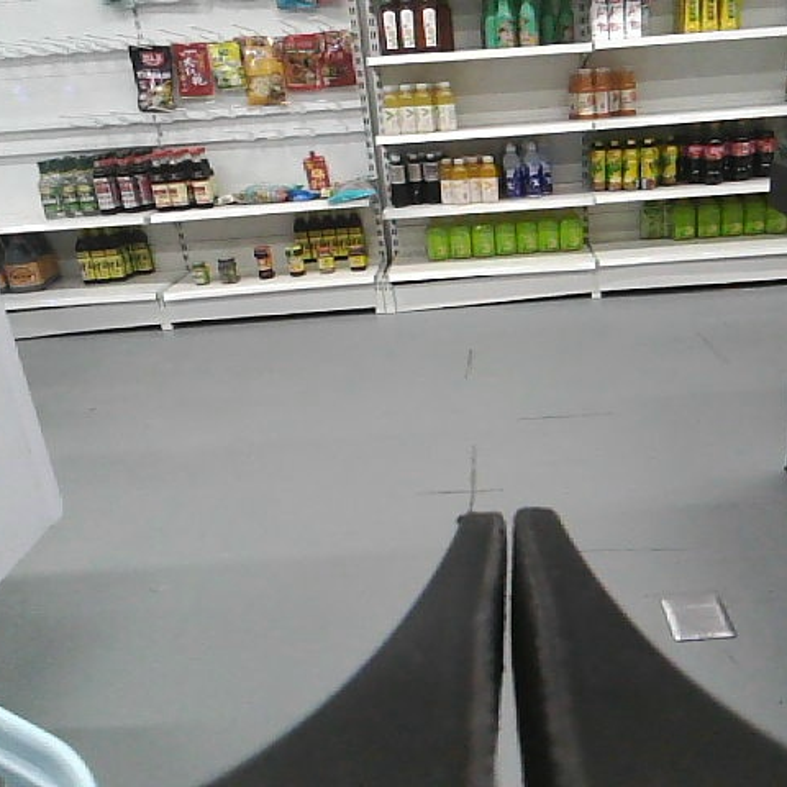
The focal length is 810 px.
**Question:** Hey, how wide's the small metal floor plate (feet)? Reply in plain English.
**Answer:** The small metal floor plate is approximately 0.4 ft in width.

